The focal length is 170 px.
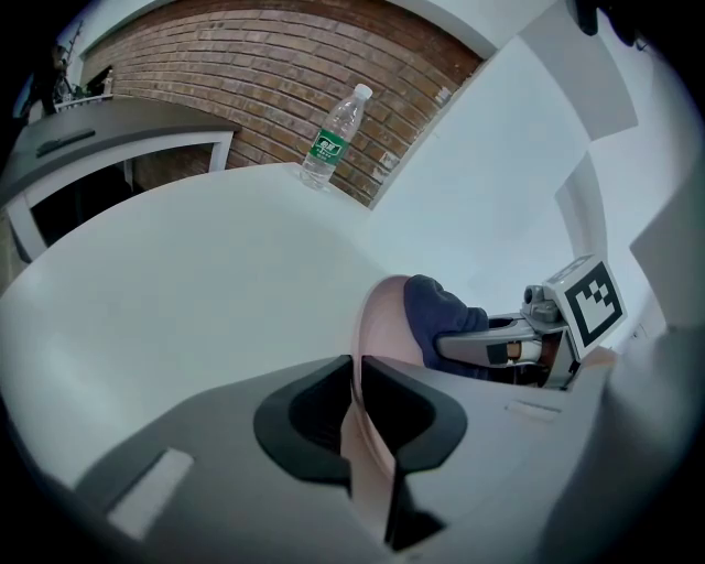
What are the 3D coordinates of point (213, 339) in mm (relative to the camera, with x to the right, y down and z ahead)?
(-93, 40, 85)

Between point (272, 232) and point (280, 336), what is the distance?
12.1cm

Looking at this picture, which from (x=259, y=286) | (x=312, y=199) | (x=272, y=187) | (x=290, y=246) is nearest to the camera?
(x=259, y=286)

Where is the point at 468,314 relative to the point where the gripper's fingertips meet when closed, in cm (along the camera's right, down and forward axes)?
(11.7, -1.4, 5.0)

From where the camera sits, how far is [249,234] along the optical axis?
156 mm

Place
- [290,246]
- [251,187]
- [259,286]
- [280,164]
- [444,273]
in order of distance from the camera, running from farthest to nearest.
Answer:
1. [444,273]
2. [280,164]
3. [251,187]
4. [290,246]
5. [259,286]

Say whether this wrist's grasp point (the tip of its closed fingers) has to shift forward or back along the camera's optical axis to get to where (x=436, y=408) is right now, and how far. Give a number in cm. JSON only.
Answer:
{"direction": "back", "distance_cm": 5.9}

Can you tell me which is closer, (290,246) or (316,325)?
(316,325)

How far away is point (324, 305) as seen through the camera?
0.518 ft

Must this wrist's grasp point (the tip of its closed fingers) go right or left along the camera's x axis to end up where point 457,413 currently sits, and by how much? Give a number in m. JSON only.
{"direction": "right", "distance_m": 0.029}

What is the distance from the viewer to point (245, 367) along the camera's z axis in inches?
3.49

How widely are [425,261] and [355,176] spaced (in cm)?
40.0

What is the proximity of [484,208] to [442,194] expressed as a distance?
13.8 centimetres

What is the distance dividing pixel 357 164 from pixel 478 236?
47.8 centimetres

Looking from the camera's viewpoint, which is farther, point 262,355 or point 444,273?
point 444,273

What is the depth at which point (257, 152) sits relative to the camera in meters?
0.524

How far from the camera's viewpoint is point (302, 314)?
0.139 meters

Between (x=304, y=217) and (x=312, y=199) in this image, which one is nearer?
(x=304, y=217)

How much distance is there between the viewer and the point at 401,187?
398 millimetres

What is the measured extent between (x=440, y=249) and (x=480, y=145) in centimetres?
31.6

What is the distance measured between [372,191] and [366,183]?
3.8 cm

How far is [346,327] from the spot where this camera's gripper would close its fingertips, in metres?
0.049

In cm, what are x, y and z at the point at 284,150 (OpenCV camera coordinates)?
(-27.0, -49.6, 51.8)

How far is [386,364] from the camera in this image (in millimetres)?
93

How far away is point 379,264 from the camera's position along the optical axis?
10.61 inches

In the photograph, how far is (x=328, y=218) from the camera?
274 mm

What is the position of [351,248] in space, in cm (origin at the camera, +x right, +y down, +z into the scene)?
(-0.4, -4.7, 25.4)
